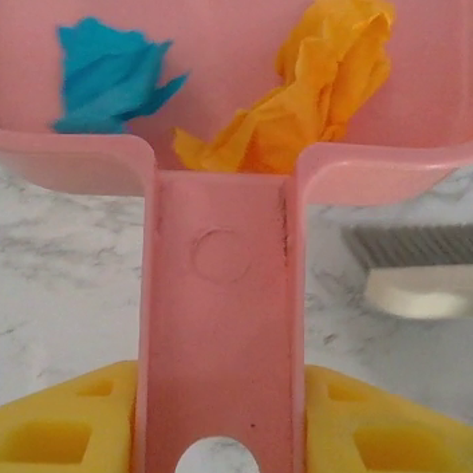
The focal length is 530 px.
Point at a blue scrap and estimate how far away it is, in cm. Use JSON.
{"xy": [111, 73], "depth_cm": 13.0}
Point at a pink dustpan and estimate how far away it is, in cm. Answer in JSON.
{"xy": [460, 73], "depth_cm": 12.8}
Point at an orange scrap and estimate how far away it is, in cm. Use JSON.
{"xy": [319, 86], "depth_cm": 11.8}
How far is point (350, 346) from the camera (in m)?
0.412
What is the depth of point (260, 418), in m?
0.081
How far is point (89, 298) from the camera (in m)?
0.391
